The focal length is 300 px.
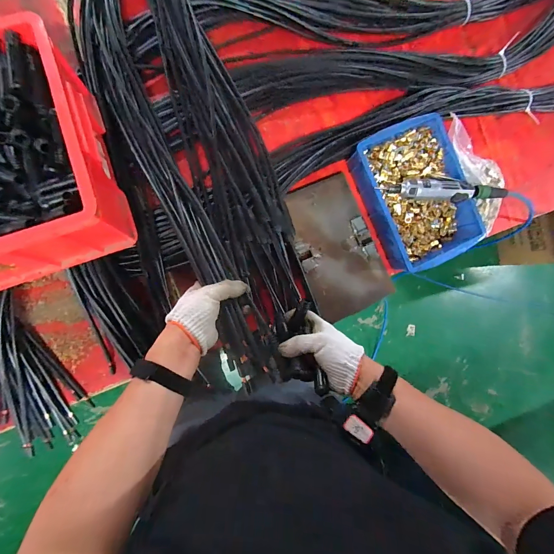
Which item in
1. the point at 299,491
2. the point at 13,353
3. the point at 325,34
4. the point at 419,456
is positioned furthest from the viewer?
the point at 325,34

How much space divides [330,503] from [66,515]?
0.261 metres

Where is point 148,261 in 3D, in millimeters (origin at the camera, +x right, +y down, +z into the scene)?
(-242, -29, 572)

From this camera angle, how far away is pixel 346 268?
2.202 ft

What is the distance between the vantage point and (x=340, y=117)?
68.7 centimetres

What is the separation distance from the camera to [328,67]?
67.5 centimetres

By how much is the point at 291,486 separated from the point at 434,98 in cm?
80.7

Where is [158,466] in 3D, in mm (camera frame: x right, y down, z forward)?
(-138, 219, 353)

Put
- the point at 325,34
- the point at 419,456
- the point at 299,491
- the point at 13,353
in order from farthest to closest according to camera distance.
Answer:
the point at 325,34 > the point at 13,353 > the point at 419,456 > the point at 299,491

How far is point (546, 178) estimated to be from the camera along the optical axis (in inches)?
30.85

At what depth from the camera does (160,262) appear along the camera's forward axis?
0.585 m

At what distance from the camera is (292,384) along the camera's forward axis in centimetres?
65.6

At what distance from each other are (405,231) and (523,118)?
0.458 metres

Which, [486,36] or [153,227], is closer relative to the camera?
[153,227]

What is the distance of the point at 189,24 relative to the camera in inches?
22.62

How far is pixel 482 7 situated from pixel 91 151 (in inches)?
37.34

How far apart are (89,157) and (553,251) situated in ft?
6.161

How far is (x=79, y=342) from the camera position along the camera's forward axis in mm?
595

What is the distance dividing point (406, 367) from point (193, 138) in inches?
61.09

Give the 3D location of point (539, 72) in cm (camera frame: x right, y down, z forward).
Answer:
(64.1, -49.9, 74.5)

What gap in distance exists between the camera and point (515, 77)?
0.730 metres

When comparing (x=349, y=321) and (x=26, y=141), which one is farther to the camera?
(x=349, y=321)
